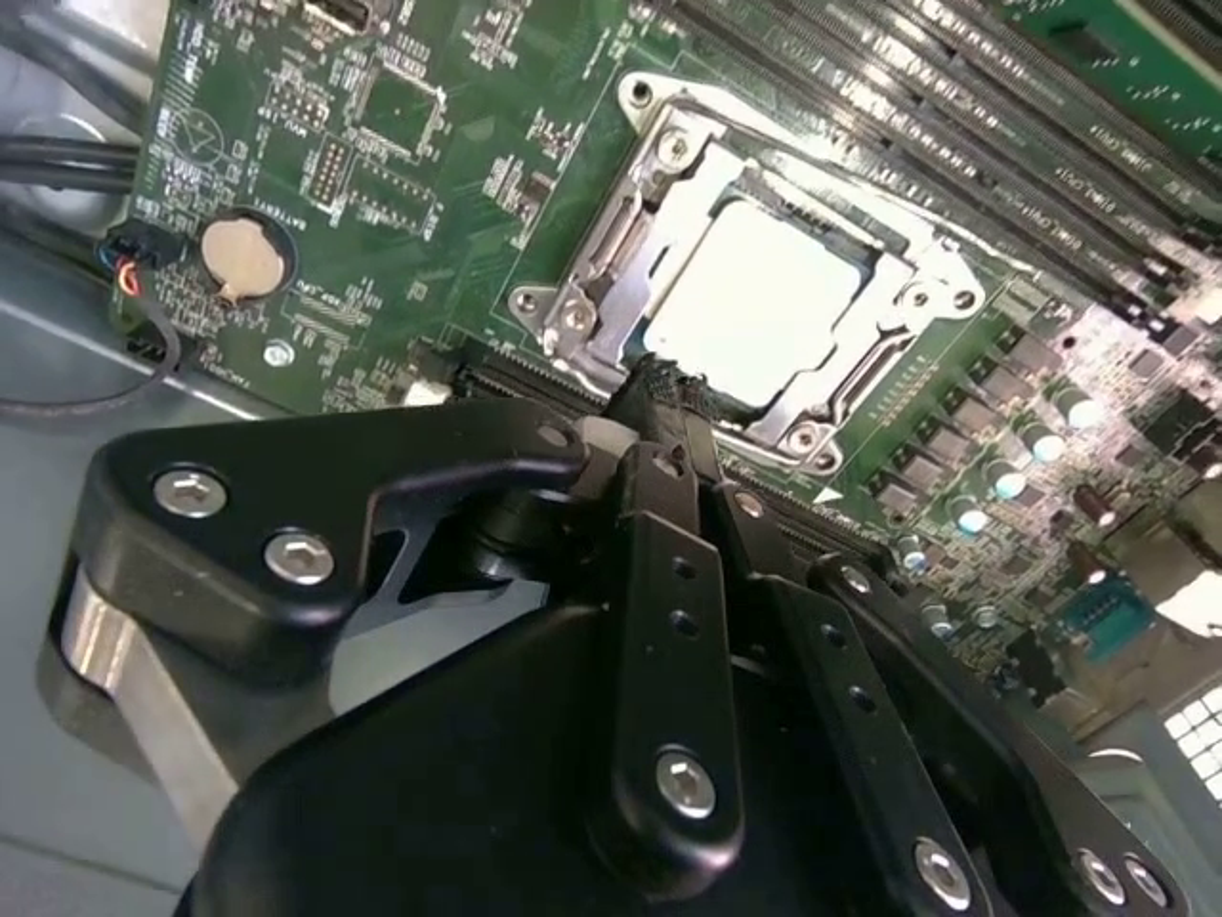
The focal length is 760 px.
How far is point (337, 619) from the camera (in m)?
0.068
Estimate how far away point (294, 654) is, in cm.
6.7
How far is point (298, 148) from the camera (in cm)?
17.5
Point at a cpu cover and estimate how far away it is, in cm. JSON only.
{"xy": [629, 308], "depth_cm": 18.5}
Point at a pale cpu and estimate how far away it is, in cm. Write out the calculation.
Location: (764, 295)
Edges: (687, 265), (828, 353)
Apparent span = √((828 − 687)² + (353 − 265)²) = 166 px
True span ≈ 4.3 cm
Distance = focal length × true span / apparent span = 760 × 4.3 / 166 = 19.7 cm
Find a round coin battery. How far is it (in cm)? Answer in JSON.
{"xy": [251, 251], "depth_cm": 18.2}
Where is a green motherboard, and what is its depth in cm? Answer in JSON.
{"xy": [380, 193], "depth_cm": 18.0}
